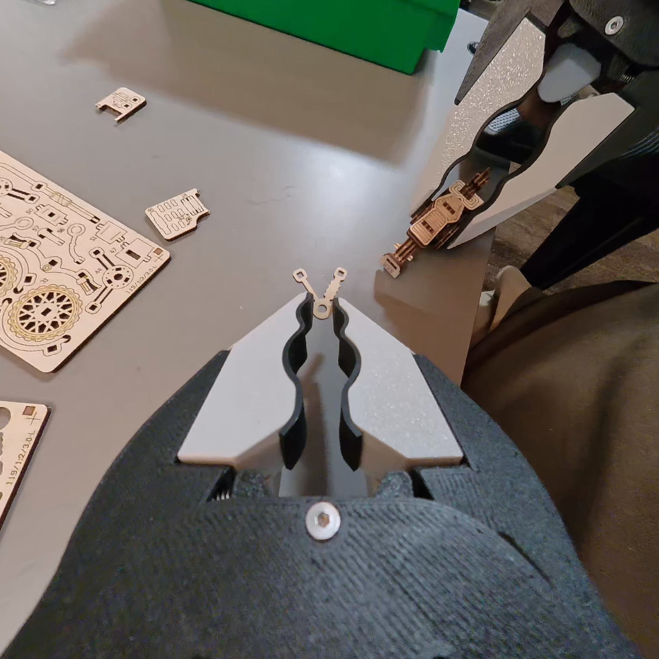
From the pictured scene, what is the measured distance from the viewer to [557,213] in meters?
1.330

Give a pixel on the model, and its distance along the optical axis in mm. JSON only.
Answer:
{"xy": [427, 227], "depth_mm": 178}

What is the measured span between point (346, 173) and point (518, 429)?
217 mm

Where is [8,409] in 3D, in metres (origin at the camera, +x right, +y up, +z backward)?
(-0.156, -0.039, -0.137)

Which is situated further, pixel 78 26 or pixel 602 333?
pixel 78 26

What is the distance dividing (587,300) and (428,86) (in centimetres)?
25.4

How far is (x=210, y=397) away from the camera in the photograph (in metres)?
0.078

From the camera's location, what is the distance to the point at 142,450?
2.56 inches

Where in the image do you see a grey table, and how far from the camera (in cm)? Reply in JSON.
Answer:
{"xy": [245, 162], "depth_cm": 21.6}

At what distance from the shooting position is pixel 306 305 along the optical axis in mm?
124

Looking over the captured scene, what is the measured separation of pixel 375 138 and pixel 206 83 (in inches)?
5.93

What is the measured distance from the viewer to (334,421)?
0.532 ft

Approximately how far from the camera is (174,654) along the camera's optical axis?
3.8cm

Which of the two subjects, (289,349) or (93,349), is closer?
(289,349)

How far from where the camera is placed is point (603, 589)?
0.378ft

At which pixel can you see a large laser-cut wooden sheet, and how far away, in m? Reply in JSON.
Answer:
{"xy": [57, 276], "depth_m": 0.162}

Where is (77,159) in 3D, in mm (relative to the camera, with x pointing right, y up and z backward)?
(-174, 117, -193)

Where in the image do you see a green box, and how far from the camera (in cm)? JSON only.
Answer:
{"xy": [319, 18], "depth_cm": 26.3}

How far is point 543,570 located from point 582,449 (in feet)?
0.437

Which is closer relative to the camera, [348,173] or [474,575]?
[474,575]

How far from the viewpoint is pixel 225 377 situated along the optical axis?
0.279 feet
